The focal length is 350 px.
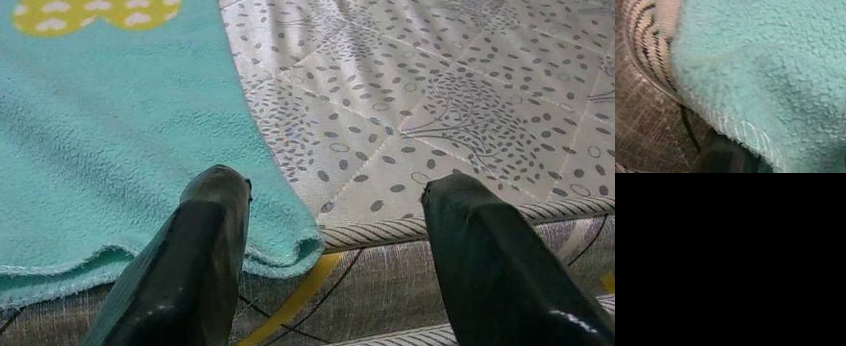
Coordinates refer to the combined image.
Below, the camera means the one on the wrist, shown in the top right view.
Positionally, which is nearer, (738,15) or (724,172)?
(724,172)

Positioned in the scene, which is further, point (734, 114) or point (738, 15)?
point (738, 15)

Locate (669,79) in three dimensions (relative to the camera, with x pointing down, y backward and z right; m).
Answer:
(-0.002, -0.103, -0.017)

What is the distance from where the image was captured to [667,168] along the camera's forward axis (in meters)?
0.139

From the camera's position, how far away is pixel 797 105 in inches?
3.76

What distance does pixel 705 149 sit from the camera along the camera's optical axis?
7.8 centimetres

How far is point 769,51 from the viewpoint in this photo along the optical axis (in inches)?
3.87

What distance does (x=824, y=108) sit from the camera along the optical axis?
9.5 centimetres

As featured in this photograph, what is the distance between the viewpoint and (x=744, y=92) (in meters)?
0.090

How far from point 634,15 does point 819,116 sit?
0.064m

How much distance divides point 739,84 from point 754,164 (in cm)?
2.2

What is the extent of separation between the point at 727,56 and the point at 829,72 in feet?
0.097

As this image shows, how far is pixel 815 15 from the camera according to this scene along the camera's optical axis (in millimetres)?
111

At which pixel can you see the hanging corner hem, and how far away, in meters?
(761, 148), 0.082 meters

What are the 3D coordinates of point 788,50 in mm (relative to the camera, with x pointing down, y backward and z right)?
(-11, -100, 17)

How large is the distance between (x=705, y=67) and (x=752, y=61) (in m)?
0.013

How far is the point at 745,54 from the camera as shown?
9.8cm

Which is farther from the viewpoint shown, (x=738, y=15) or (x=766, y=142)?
(x=738, y=15)
